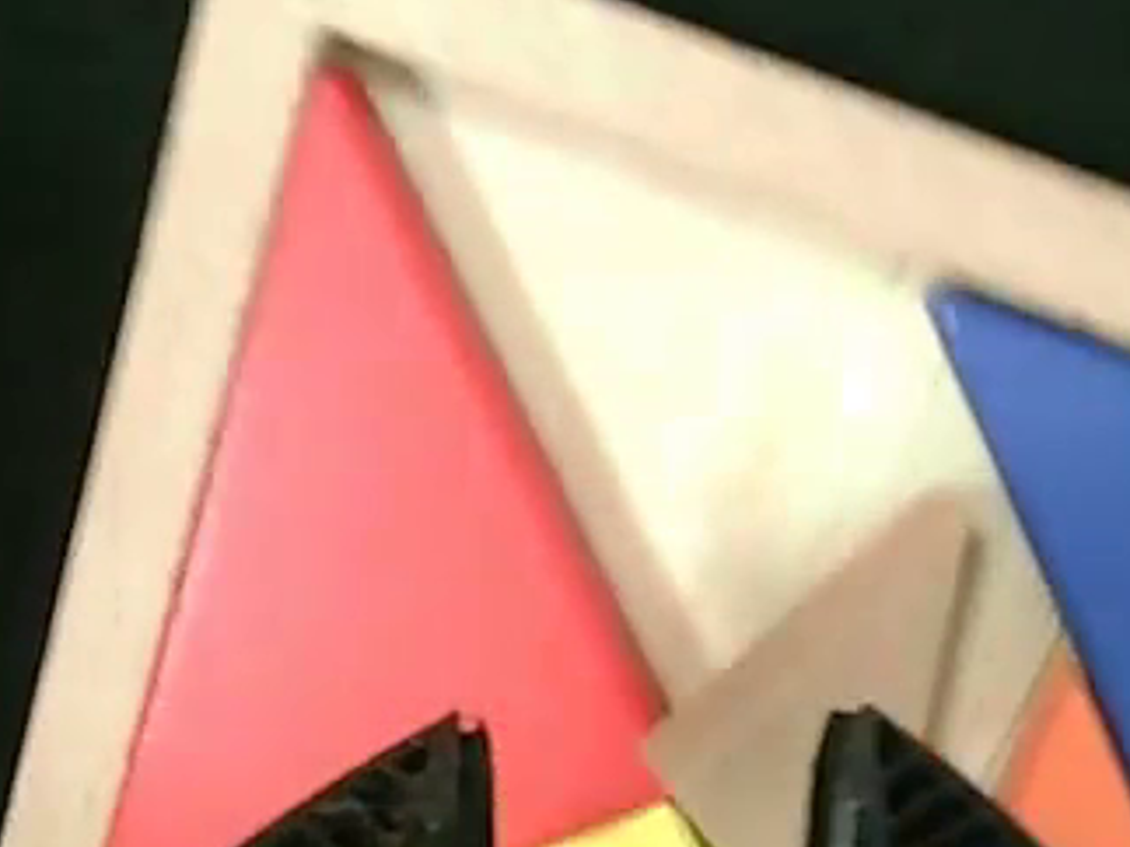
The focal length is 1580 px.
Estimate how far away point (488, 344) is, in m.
0.14
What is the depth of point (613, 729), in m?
0.14
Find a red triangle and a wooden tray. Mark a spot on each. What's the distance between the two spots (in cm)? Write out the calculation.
Red triangle: pixel (358, 589), depth ≈ 14.5 cm
Wooden tray: pixel (900, 145), depth ≈ 13.1 cm
Gap across the image ≈ 6.0 cm
Depth gap = 14.5 − 13.1 = 1.4 cm
Straight-line distance = √(gap across the image² + depth gap²) = √(6.0² + 1.4²) = 6.2 cm
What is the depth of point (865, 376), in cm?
13.9
